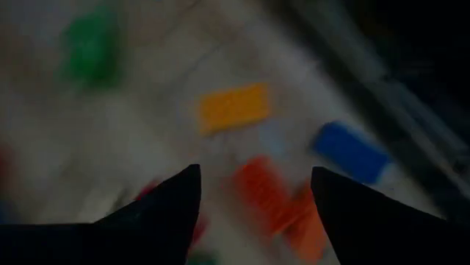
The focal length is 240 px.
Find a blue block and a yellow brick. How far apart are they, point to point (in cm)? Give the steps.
Blue block: at (360, 158), depth ≈ 21.9 cm
Yellow brick: at (236, 107), depth ≈ 21.2 cm
Gap across the image ≈ 12.4 cm
Depth gap = 21.9 − 21.2 = 0.7 cm
Distance = √(gap across the image² + depth gap²) = √(12.4² + 0.7²) = 12.4 cm
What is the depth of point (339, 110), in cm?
24.4
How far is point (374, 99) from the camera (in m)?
0.23
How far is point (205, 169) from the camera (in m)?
0.23
